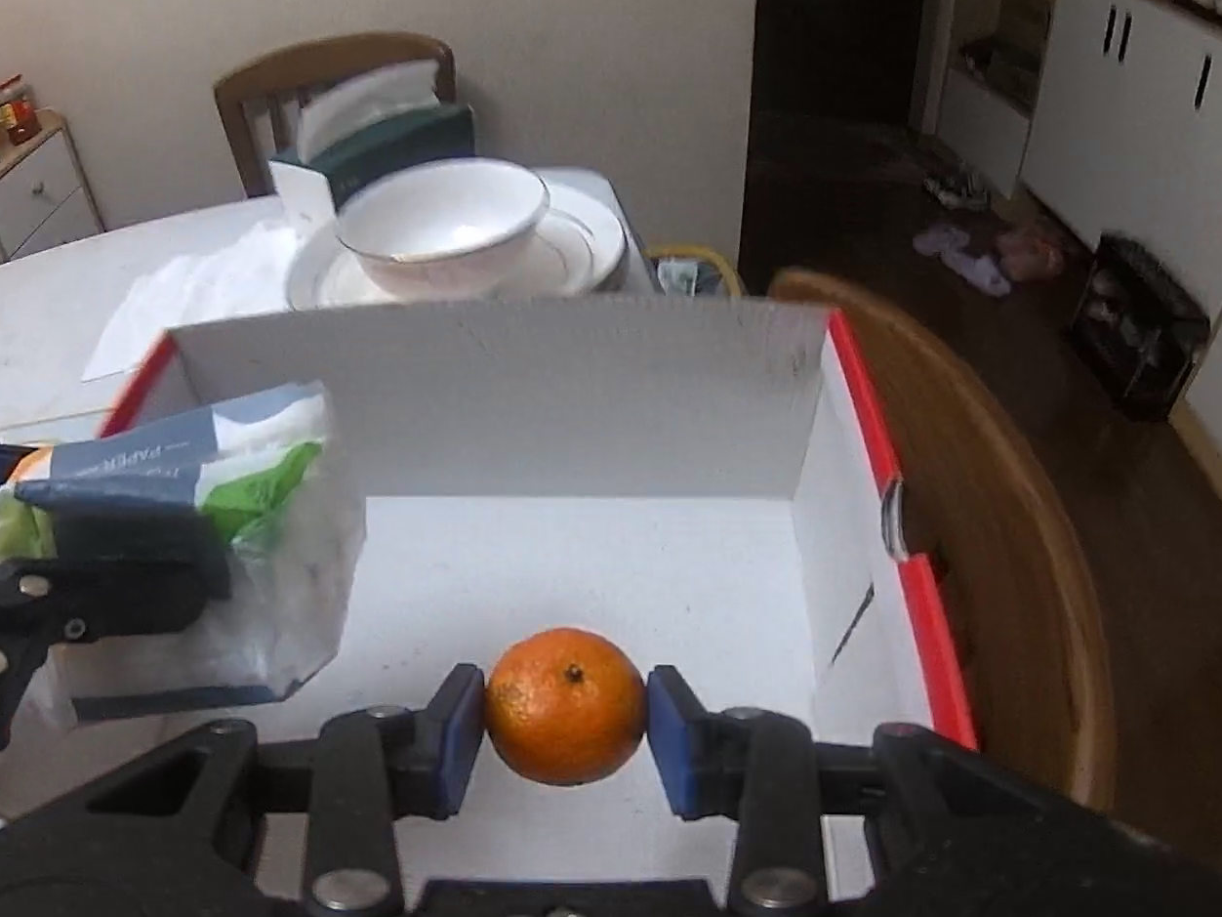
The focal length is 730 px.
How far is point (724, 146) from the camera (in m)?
1.22
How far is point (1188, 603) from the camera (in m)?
1.07
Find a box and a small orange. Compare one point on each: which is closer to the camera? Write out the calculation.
Box: at (663, 475), depth ~ 33.2 cm
Small orange: at (565, 695), depth ~ 13.5 cm
Depths: 13.5 < 33.2
Closer to the camera: small orange
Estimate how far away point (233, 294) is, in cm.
49.2
